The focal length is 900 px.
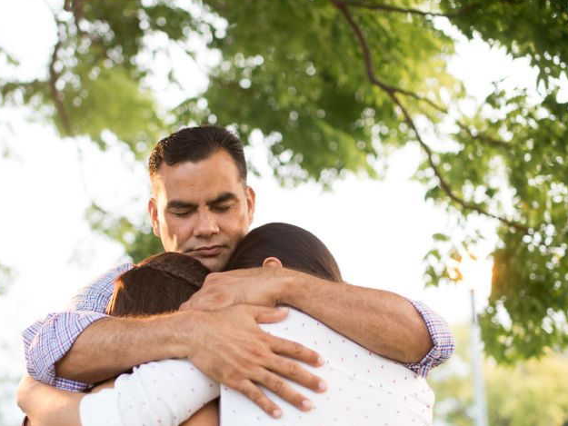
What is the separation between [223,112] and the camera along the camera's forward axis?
10.2 metres

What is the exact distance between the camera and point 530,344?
257 inches

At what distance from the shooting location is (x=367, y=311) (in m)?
2.58

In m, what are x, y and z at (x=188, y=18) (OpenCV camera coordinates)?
(-0.93, -1.90, 8.77)

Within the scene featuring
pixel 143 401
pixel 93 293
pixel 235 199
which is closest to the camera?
pixel 143 401

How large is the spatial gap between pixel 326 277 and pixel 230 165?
116cm

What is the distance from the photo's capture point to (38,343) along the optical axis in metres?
2.72

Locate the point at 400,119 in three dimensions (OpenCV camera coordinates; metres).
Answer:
(1.14, -0.92, 8.93)

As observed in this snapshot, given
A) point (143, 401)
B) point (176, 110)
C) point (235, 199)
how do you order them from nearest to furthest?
point (143, 401)
point (235, 199)
point (176, 110)

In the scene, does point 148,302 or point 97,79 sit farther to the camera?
point 97,79

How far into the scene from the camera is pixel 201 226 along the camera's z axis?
12.2 feet

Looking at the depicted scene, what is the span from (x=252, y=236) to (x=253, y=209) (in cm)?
121

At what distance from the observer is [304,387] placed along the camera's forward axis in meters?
2.50

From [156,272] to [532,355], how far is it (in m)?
4.50

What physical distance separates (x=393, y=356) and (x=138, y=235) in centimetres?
790

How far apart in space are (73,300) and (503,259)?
3747 mm

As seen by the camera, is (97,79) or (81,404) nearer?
(81,404)

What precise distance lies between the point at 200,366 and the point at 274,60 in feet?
21.1

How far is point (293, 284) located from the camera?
2598mm

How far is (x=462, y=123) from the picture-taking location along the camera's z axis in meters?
6.98

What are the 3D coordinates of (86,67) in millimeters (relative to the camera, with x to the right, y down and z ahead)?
(-2304, -1701, 10409)

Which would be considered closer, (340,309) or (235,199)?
(340,309)

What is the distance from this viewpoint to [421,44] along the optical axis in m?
7.71
